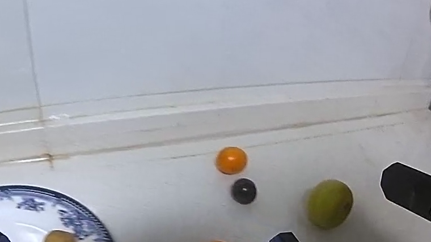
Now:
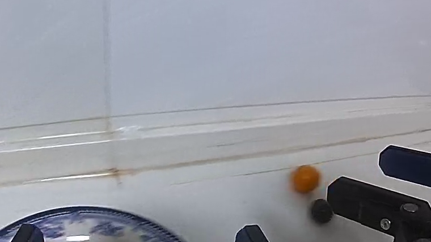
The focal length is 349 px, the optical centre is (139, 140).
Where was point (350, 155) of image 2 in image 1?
[289, 139]
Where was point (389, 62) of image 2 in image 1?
[328, 44]
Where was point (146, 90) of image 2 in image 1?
[71, 81]
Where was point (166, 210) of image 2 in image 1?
[89, 190]
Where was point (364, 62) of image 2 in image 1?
[299, 46]
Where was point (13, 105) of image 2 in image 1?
out of view
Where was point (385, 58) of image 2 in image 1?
[324, 41]
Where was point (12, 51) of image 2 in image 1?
out of view
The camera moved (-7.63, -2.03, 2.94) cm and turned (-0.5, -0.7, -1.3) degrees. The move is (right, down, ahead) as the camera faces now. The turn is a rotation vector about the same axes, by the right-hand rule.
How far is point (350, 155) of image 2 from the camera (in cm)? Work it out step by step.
Same point in image 1: (289, 139)
Lens distortion: too large to triangulate
Depth by eye: about 40.8 cm
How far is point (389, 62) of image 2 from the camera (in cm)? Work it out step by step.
Same point in image 1: (328, 44)
Lens distortion: too large to triangulate
Depth by eye: about 37.9 cm
